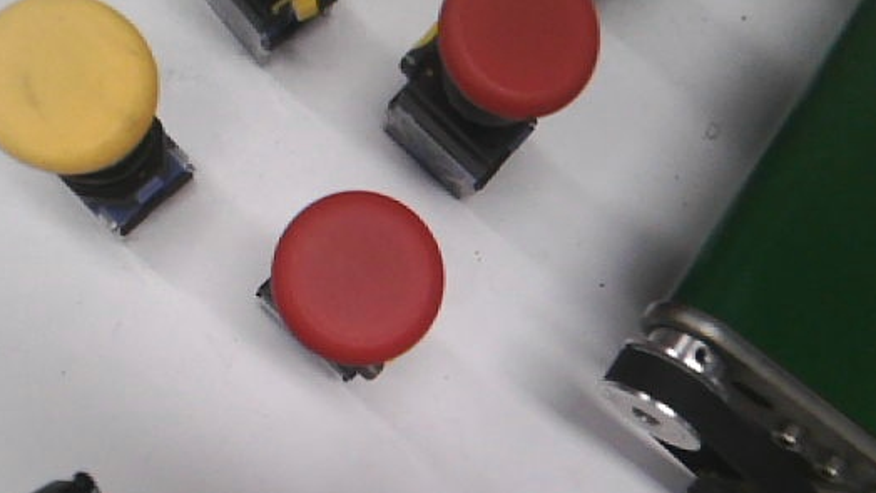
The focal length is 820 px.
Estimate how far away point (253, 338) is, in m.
0.245
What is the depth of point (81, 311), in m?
0.238
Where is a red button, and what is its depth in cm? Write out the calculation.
Location: (358, 274)
Edge pixels: (296, 216), (420, 340)
Apparent span = √((420 - 296)² + (340 - 216)²) = 175 px
True span ≈ 3.8 cm
Depth = focal length · true span / apparent span = 820 · 3.8 / 175 = 17.8 cm
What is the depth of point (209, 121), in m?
0.248
